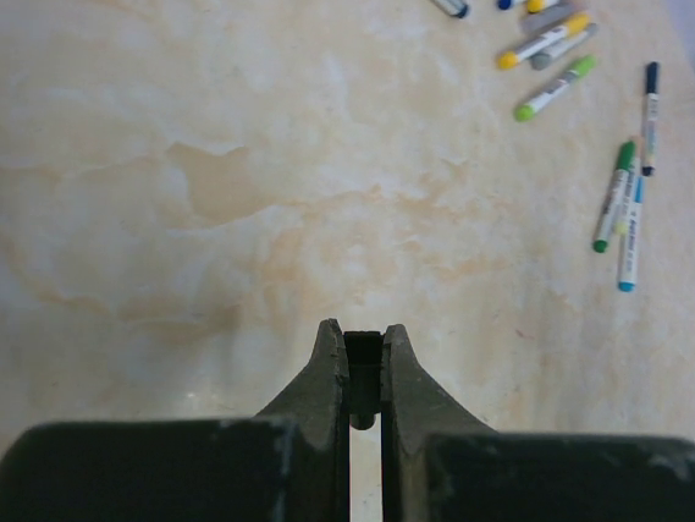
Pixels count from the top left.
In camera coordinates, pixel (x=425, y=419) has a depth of 0.075 meters.
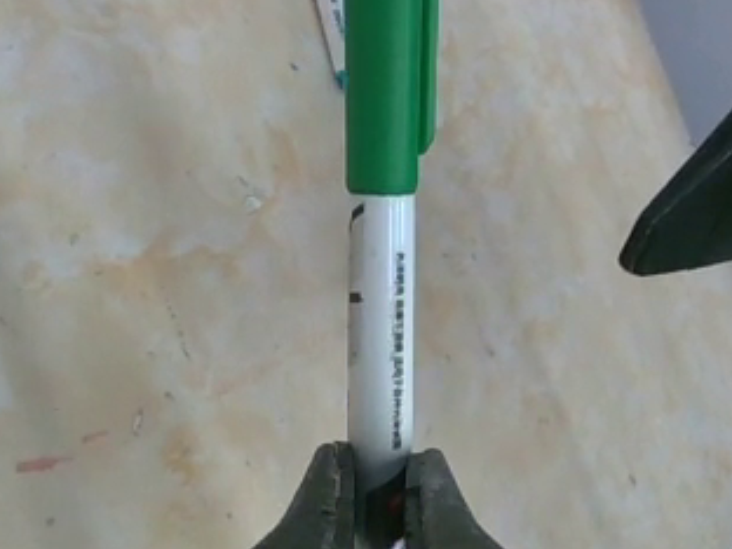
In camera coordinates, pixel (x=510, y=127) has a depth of 0.442 meters.
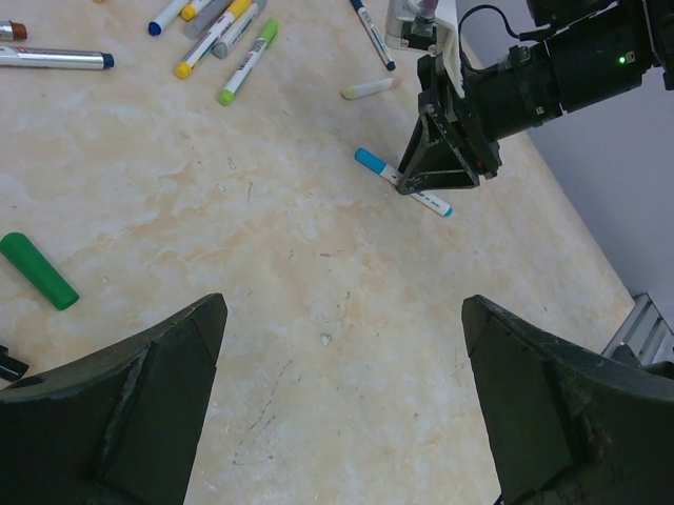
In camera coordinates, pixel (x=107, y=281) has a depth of 0.220 meters.
